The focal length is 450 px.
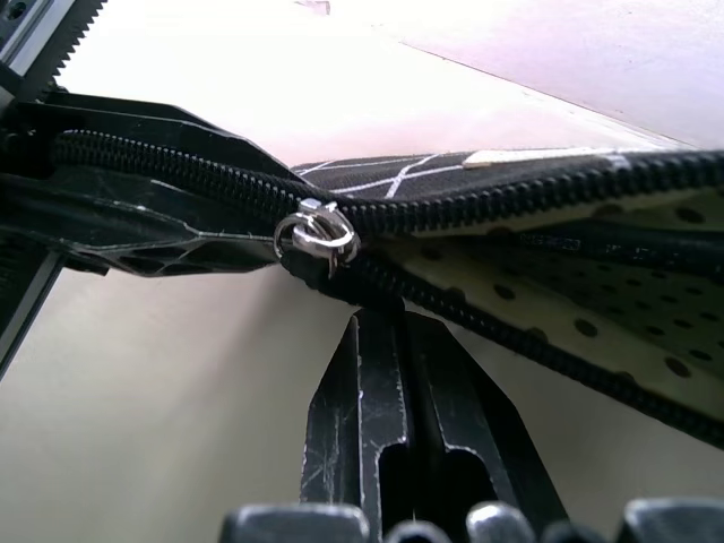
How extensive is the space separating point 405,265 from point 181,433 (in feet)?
0.40

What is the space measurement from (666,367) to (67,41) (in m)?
0.14

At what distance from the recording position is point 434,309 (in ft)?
0.23

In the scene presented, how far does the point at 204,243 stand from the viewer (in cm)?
7.2

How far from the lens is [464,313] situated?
71 millimetres

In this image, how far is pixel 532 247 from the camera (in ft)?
0.25

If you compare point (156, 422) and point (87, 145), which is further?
point (156, 422)

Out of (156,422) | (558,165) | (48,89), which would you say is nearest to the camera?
(558,165)

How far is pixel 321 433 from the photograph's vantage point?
2.37 inches

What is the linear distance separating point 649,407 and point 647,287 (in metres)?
0.02

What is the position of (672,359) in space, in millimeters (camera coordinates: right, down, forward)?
(54, 15, 75)

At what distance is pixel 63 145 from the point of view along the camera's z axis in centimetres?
7.9

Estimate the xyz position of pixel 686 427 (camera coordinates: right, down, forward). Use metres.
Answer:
(0.054, 0.025, 0.072)

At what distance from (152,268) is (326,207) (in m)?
0.04

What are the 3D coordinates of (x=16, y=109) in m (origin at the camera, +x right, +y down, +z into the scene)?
(-0.070, -0.034, 0.091)

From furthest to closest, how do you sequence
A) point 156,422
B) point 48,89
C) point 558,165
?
point 156,422 > point 48,89 > point 558,165

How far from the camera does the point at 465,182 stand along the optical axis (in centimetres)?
6.7

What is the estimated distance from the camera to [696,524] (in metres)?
0.05

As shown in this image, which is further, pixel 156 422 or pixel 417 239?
pixel 156 422

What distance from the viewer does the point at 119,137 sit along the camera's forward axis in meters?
0.08

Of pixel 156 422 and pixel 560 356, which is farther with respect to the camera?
pixel 156 422
